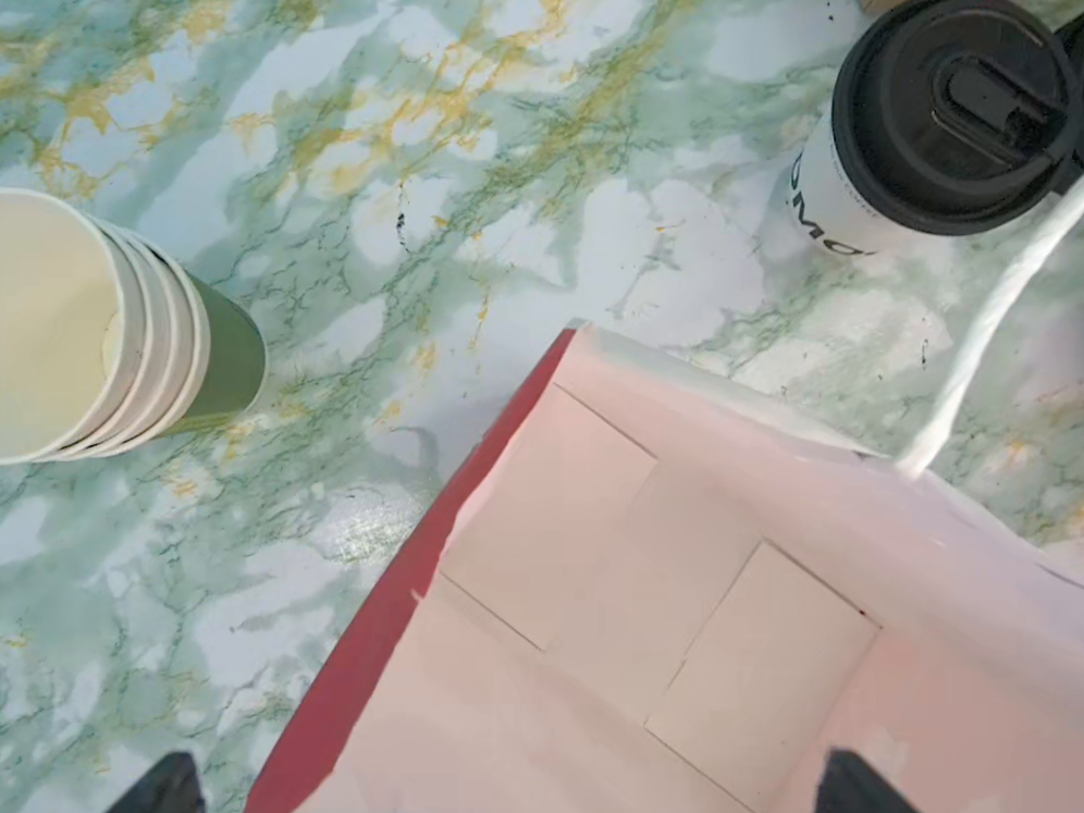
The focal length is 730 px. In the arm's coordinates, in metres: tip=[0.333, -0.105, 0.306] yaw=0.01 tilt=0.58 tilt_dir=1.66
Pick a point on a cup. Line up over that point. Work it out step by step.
Cup: pixel (12, 305)
Where the gripper would land: (525, 537)
Offset right in the picture ≈ -0.195 m
Offset up in the picture ≈ 0.096 m
Picture right, in the arm's axes = (cos(yaw), sin(yaw)) = (cos(0.01), sin(0.01)) = (1.000, 0.010)
Picture up, in the arm's axes = (-sin(yaw), cos(yaw)) = (-0.010, 1.000)
Move = offset right × picture right + offset up × picture up = -0.195 × (1.000, 0.010) + 0.096 × (-0.010, 1.000) = (-0.196, 0.094) m
New position = tip + move = (0.333, -0.105) + (-0.196, 0.094) = (0.137, -0.011) m
Distance to move = √((-0.196)² + 0.094²) = 0.217 m
Lined up already (within 0.02 m)? 0.217 ≥ 0.02, so no
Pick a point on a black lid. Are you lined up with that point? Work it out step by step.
Black lid: pixel (955, 110)
Where the gripper would land: (525, 537)
Offset right in the picture ≈ 0.162 m
Offset up in the picture ≈ 0.156 m
Picture right, in the arm's axes = (cos(yaw), sin(yaw)) = (cos(0.01), sin(0.01)) = (1.000, 0.010)
Picture up, in the arm's axes = (-sin(yaw), cos(yaw)) = (-0.010, 1.000)
Move = offset right × picture right + offset up × picture up = 0.162 × (1.000, 0.010) + 0.156 × (-0.010, 1.000) = (0.160, 0.158) m
New position = tip + move = (0.333, -0.105) + (0.160, 0.158) = (0.493, 0.053) m
Distance to move = √(0.160² + 0.158²) = 0.225 m
Lined up (within 0.02 m)? 0.225 ≥ 0.02, so no
